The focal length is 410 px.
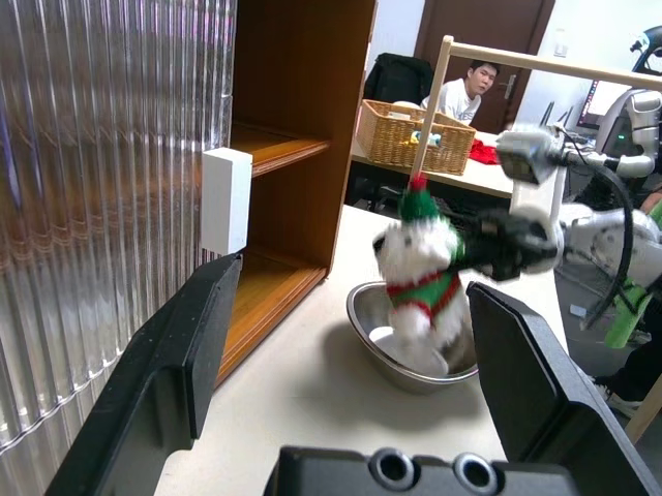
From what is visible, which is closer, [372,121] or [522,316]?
[522,316]

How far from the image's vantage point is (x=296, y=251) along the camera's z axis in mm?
490

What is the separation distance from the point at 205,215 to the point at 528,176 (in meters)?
0.26

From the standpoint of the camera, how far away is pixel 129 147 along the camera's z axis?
6.35 inches

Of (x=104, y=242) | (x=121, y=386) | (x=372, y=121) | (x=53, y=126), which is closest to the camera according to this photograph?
(x=121, y=386)

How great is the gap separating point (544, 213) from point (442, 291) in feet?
0.37

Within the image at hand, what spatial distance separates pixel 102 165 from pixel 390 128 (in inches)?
36.95

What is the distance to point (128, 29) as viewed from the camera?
0.472 feet

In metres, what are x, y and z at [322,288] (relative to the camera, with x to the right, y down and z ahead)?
(-0.010, 0.046, 0.477)

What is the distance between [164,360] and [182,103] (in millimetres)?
147

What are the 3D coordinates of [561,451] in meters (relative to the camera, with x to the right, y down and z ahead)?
(0.042, 0.037, 0.074)

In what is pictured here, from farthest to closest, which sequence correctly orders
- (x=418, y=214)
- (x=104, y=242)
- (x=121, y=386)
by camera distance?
(x=418, y=214) > (x=104, y=242) > (x=121, y=386)

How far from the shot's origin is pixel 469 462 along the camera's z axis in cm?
6.1

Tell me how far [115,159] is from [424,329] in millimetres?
250

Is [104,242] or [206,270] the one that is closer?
[206,270]

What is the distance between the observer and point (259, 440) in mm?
286

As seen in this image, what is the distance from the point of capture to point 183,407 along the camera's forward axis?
7.3 cm

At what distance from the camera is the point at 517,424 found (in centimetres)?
8.3

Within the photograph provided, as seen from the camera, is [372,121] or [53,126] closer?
[53,126]

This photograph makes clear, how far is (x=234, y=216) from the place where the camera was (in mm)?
219

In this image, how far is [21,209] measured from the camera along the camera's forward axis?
0.417 feet

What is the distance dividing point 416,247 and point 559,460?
24.0 centimetres

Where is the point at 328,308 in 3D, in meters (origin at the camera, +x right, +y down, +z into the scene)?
(-0.003, 0.064, 0.444)
